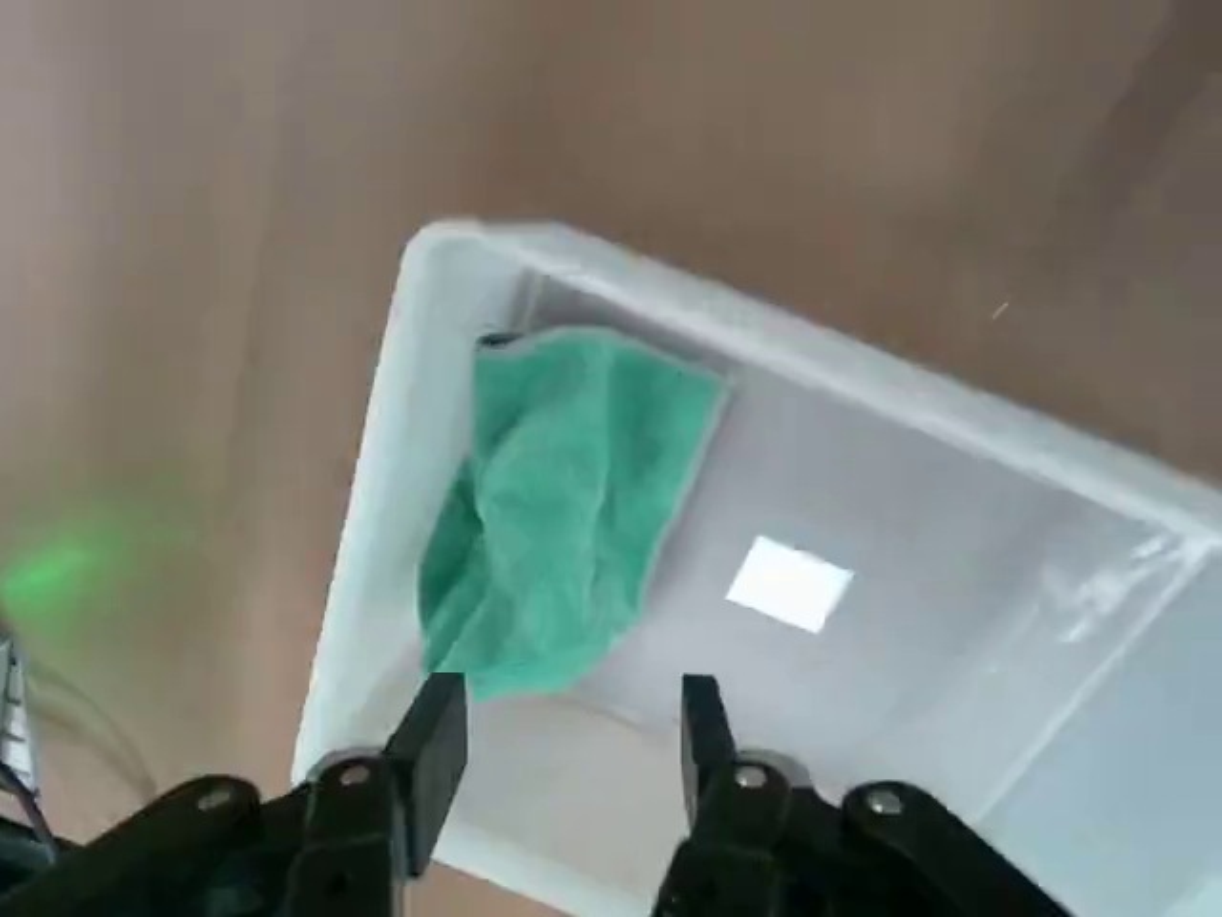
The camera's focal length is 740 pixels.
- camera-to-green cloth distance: 11 inches.
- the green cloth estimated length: 6 inches.
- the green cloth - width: 4 inches.
